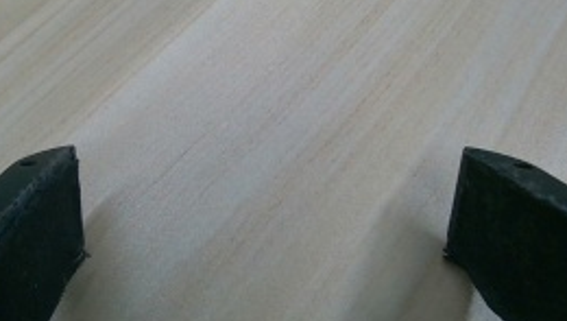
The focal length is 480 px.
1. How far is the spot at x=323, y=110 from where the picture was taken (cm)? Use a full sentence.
Looking through the camera, the spot at x=323, y=110 is about 12.3 cm away.
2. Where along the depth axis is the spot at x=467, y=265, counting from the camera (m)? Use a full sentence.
The camera is separated from the spot at x=467, y=265 by 0.102 m.
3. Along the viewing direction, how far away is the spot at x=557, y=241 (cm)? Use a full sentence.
The distance from the camera to the spot at x=557, y=241 is 7.5 cm.
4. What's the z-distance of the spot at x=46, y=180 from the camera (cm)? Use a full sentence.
The depth of the spot at x=46, y=180 is 7.0 cm.
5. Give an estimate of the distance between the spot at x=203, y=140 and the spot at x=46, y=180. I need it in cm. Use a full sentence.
Between the spot at x=203, y=140 and the spot at x=46, y=180, the distance is 4.9 cm.
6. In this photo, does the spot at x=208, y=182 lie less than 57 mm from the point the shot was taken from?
no
